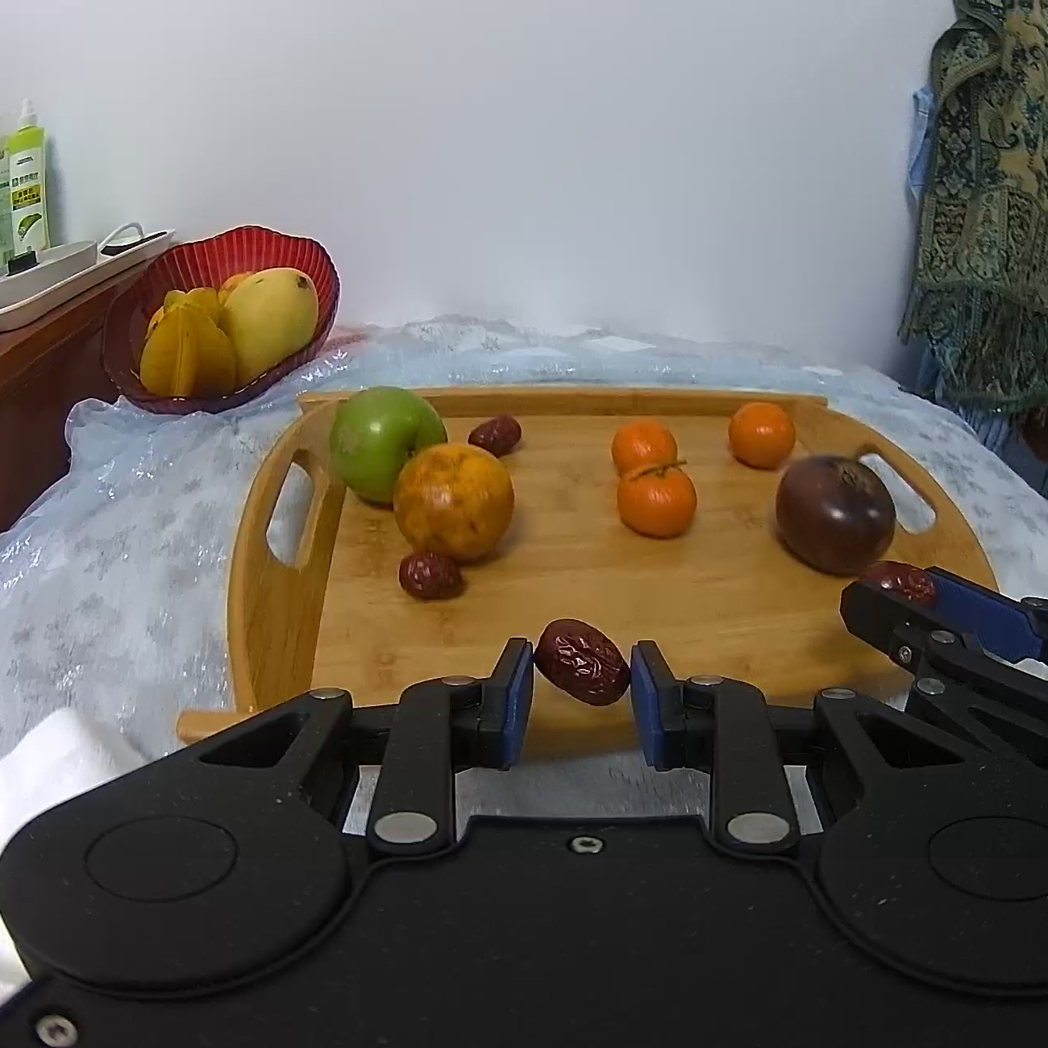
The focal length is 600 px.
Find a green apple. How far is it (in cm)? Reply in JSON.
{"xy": [380, 452], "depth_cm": 26.9}
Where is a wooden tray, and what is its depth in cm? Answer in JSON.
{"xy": [283, 613], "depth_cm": 21.2}
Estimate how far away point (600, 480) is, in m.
0.336
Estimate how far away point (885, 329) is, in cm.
74.5
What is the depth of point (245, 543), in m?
0.216
